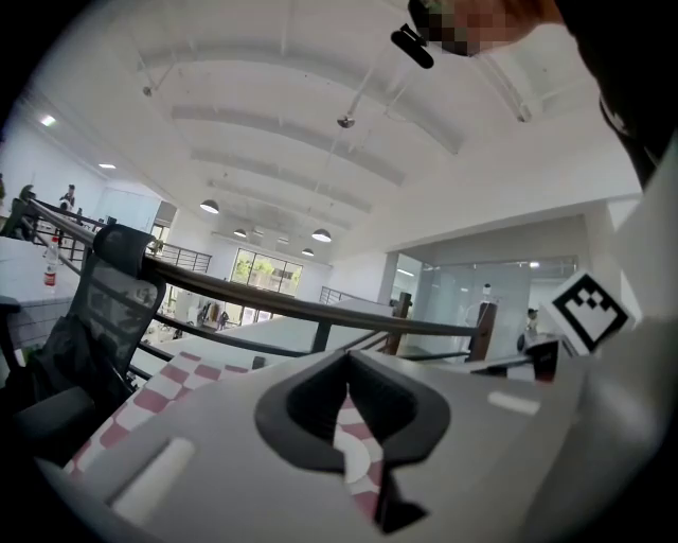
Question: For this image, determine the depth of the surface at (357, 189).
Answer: 12.1 feet

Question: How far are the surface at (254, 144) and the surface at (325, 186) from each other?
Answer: 6.4 feet

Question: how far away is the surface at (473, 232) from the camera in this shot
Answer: 5.5 feet

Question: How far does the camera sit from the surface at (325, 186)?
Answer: 12.5 feet

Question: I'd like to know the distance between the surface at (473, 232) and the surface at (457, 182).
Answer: 2.5 feet

